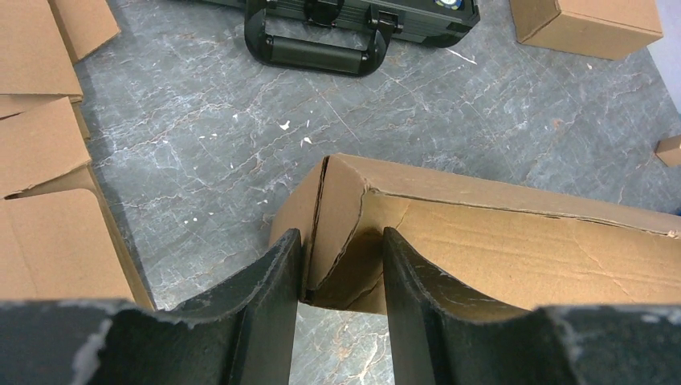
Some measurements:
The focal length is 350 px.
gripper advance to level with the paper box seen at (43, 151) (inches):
4.0
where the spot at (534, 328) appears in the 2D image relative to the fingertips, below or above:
below
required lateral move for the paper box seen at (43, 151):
left
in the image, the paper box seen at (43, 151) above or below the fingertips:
above
